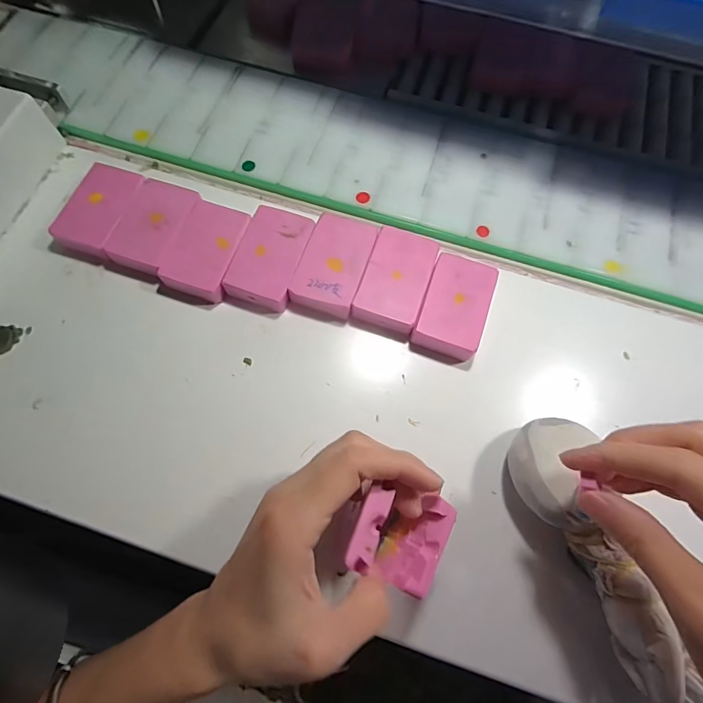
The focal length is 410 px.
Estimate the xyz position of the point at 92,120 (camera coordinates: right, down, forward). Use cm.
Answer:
(-21.2, -18.9, 34.0)

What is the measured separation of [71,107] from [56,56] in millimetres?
71

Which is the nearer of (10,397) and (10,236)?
(10,397)

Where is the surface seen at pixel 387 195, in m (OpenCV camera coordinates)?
(0.028, -0.122, 0.323)

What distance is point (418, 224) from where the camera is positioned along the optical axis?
1.030 feet

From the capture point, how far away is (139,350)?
28.2 cm

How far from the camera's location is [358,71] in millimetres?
372

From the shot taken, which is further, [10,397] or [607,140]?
[607,140]

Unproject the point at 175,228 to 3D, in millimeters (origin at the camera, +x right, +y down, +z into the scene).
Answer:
(-125, -88, 294)

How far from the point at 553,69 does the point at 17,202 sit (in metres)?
0.448

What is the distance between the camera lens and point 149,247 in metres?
0.290

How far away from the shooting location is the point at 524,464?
0.774ft

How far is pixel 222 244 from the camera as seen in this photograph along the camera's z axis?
0.289 m

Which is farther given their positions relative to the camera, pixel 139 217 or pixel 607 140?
pixel 607 140

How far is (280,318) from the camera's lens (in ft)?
0.961

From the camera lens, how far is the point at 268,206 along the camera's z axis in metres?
0.306

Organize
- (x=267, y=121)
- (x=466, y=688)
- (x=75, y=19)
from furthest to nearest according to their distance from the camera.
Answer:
(x=75, y=19)
(x=267, y=121)
(x=466, y=688)

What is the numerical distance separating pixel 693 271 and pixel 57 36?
22.50 inches

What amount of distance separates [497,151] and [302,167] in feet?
0.528

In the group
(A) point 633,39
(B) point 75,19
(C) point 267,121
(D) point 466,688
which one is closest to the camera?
(A) point 633,39

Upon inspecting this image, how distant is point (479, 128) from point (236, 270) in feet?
0.791

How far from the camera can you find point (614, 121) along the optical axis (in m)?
0.363

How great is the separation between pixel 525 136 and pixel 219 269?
0.277 meters
